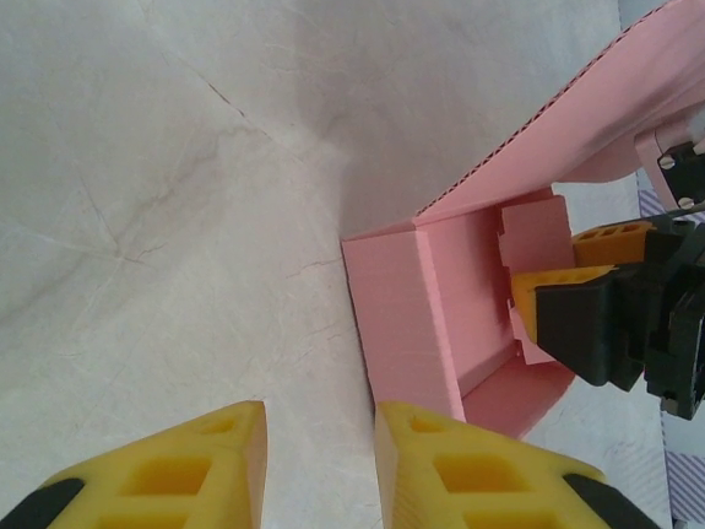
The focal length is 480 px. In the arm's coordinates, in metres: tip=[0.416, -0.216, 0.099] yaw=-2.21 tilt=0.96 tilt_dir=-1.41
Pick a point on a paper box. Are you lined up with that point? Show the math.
Paper box: at (428, 275)
Spot straight below the gripper: (141, 392)
Error right in the image ~ 0.089 m
Error up in the image ~ 0.038 m
Image right, in the arm's axes = (cos(yaw), sin(yaw)) = (cos(-2.21), sin(-2.21)) = (-0.597, -0.803)
Image up, in the arm's axes = (-sin(yaw), cos(yaw)) = (0.803, -0.597)
Move = error right * image right + error up * image up = 0.089 * (-0.597, -0.803) + 0.038 * (0.803, -0.597) = (-0.023, -0.094) m
Target = tip + move = (0.416, -0.216) + (-0.023, -0.094) = (0.393, -0.310) m
Distance to move = sqrt((-0.023)**2 + (-0.094)**2) = 0.097 m
Lined up (within 0.02 m)? 0.097 >= 0.02, so no
